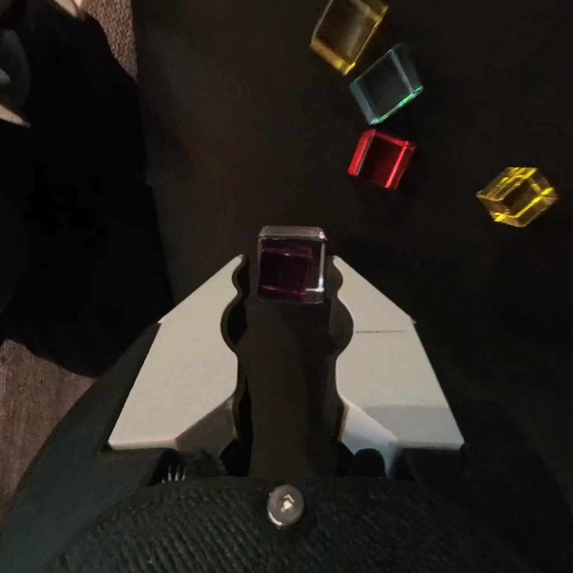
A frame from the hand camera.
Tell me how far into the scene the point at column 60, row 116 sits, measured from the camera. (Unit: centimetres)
about 40.7 centimetres
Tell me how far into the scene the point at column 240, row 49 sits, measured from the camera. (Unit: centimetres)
about 17.4 centimetres
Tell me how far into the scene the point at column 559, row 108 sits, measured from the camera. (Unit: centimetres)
about 17.9 centimetres
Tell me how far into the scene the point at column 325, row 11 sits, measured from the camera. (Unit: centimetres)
about 15.3 centimetres
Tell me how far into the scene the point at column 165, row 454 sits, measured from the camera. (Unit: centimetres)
about 6.2 centimetres
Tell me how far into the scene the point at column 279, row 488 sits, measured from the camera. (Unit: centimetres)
about 5.2 centimetres
